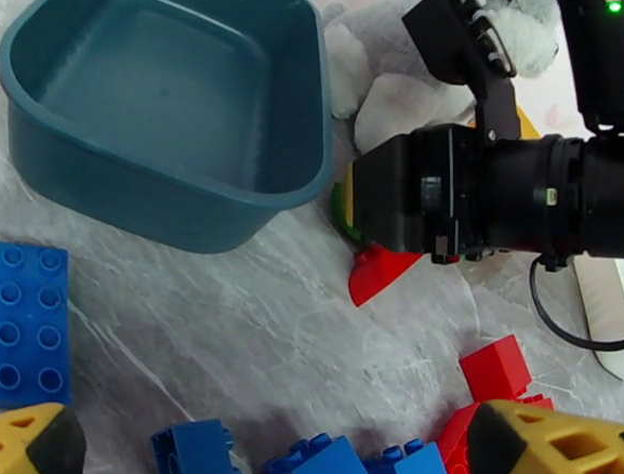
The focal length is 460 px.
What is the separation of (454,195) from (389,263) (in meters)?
0.068

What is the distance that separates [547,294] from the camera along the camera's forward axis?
424 mm

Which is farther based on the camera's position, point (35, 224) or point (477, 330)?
point (477, 330)

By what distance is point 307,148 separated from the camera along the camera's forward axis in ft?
0.752

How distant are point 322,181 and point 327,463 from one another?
4.75 inches

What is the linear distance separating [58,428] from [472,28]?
24.8 centimetres

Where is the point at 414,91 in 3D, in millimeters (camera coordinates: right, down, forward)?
(76, -104, 312)

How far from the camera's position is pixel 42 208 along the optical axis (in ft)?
0.608

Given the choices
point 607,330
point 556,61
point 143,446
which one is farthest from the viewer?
point 556,61

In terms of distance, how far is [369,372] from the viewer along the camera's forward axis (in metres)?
0.245

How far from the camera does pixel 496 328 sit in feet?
1.109

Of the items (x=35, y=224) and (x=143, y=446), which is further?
(x=35, y=224)

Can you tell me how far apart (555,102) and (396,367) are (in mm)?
540

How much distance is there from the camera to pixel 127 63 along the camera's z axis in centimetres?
26.2

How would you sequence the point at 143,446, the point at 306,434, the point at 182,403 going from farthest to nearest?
the point at 306,434 → the point at 182,403 → the point at 143,446

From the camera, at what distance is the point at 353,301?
0.875 ft

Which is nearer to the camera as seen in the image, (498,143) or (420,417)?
(498,143)

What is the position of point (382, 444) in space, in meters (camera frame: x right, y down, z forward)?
(0.039, 0.111, 0.223)

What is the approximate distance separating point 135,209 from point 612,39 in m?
0.215

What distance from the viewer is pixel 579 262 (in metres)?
0.500

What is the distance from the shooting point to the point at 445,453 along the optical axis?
216mm

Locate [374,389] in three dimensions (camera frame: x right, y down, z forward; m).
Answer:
(0.035, 0.084, 0.240)

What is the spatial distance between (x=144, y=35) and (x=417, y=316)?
273 millimetres
